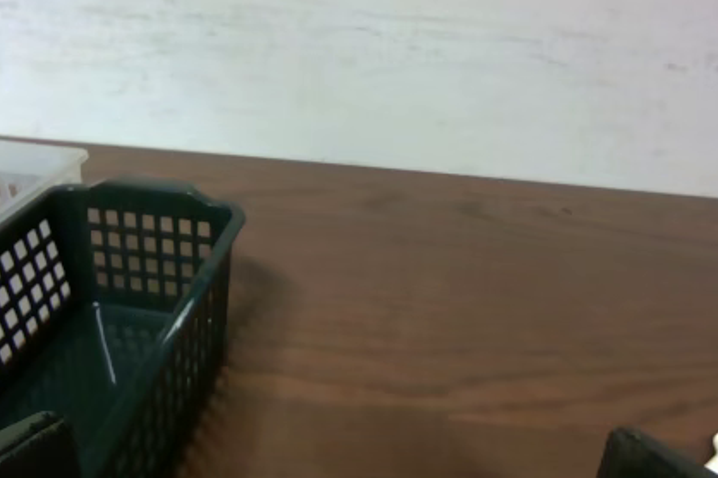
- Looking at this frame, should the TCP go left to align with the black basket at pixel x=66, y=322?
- yes
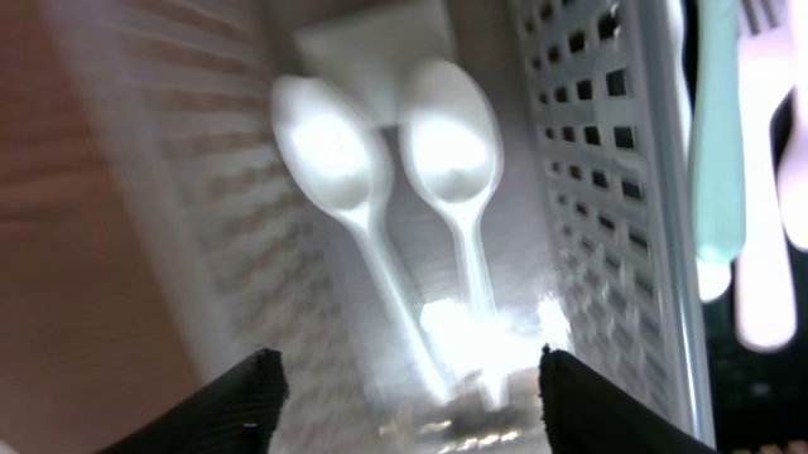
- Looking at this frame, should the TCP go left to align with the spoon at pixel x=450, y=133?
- no
